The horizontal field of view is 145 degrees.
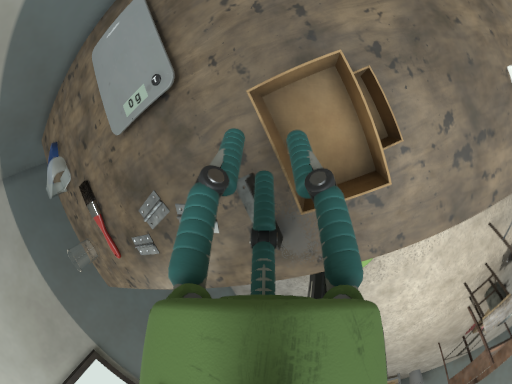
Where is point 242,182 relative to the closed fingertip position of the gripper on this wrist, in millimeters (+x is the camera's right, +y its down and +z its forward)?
(-24, 6, 141)

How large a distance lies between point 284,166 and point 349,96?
0.300 feet

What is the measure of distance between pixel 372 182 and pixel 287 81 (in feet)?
0.369

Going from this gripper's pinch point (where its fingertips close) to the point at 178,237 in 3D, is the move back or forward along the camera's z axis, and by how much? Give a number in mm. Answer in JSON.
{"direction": "back", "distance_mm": 62}

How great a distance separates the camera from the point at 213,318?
0.034 metres

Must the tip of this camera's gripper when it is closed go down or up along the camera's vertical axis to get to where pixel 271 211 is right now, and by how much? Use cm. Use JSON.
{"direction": "down", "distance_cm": 3.1}

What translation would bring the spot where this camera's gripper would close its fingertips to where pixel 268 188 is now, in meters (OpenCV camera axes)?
(0.002, 0.017, 0.009)

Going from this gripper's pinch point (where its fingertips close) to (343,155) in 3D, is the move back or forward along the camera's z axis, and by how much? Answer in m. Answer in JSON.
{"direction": "forward", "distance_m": 0.049}

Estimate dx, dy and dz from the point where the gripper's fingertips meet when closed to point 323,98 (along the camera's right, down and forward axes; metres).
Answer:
(0.056, -0.066, 0.036)

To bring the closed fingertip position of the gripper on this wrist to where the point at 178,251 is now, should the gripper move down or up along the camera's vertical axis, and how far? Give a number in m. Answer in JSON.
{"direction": "down", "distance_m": 0.039}

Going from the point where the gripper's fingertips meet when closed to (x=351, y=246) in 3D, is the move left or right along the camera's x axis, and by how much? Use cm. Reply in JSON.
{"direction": "right", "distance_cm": 2.7}

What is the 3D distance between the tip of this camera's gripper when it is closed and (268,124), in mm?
48

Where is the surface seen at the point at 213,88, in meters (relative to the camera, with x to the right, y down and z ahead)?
(-0.055, -0.135, 0.237)

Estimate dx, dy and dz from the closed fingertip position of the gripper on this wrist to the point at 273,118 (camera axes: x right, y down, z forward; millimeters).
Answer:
(11, -51, 56)

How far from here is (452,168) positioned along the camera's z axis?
0.178 metres

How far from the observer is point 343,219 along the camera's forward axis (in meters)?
0.071

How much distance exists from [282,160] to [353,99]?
0.084m

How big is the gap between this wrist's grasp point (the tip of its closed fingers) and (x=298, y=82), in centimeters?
9.6

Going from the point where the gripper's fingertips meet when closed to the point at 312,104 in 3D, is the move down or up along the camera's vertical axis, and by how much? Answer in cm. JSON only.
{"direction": "up", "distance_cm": 6.1}

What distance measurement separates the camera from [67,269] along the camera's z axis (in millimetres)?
597
